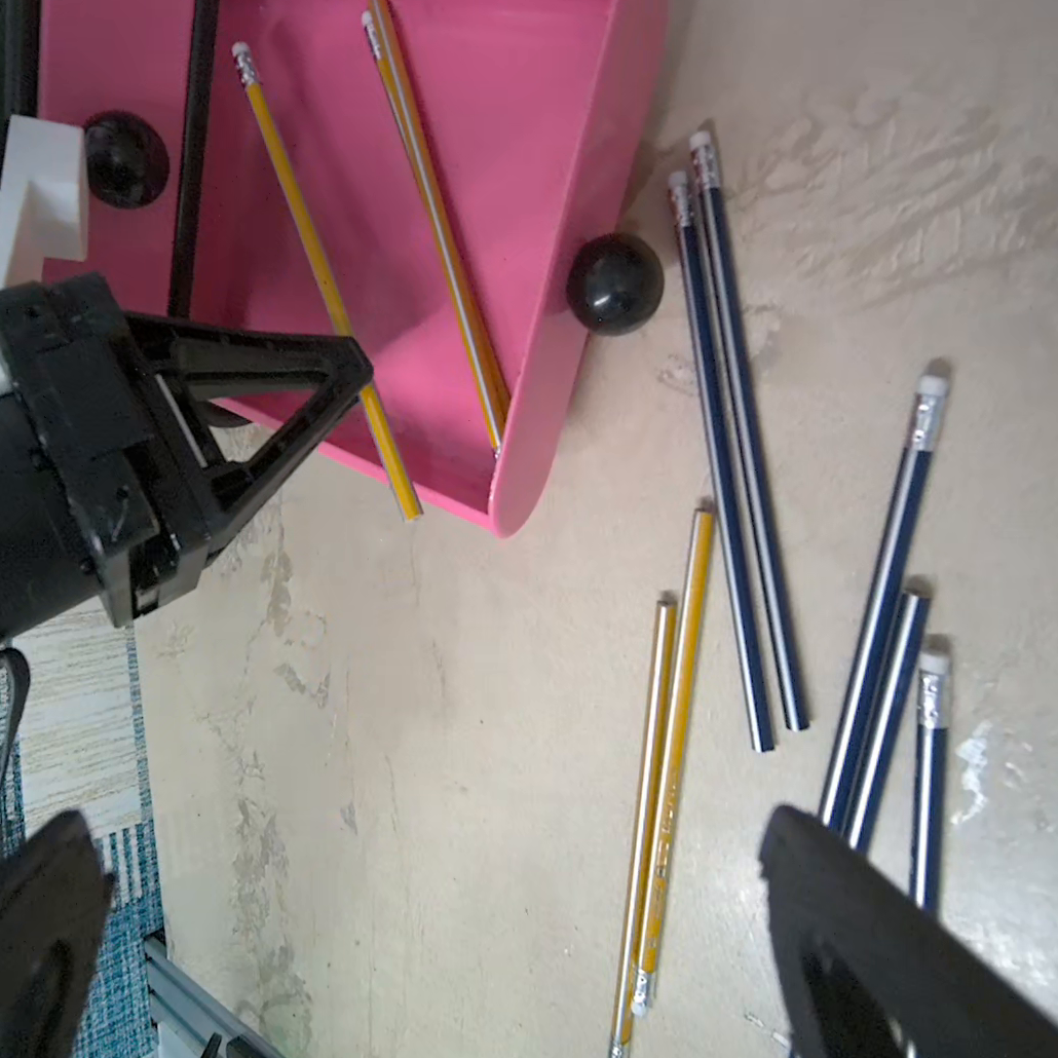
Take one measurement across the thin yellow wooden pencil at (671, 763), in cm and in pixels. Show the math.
True size ≈ 19.4 cm
Opposite edges: (638, 1014), (706, 505)
Size in the image = √((706 - 638)² + (1014 - 505)²) = 514 px
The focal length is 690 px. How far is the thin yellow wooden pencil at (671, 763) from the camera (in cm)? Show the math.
Distance from the camera = focal length × true size / size in the image = 690 × 19.4 / 514 = 26.0 cm
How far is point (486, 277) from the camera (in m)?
0.276
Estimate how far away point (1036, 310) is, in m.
0.181
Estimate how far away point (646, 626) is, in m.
0.273
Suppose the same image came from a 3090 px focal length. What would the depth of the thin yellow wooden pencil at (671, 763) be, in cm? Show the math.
Distance from the camera = focal length × true size / size in the image = 3090 × 19.4 / 514 = 116.6 cm
